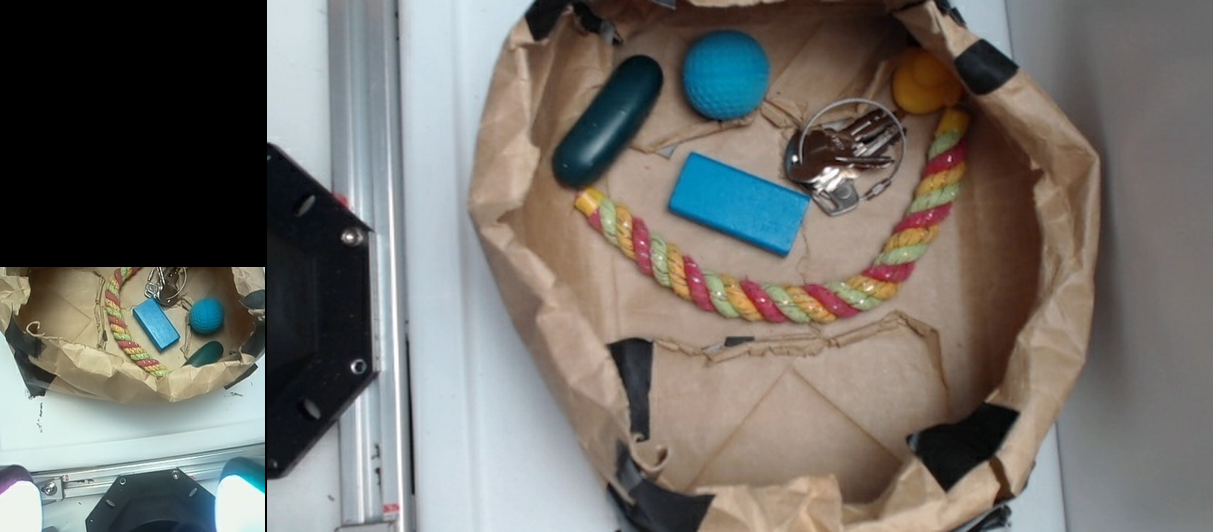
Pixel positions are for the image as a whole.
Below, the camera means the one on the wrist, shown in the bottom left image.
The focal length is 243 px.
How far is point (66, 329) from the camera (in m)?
0.31
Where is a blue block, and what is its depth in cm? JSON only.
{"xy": [156, 324], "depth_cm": 29.4}
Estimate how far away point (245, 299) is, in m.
0.20
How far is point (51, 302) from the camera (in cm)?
31.4
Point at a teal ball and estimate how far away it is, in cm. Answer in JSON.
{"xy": [205, 315], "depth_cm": 27.5}
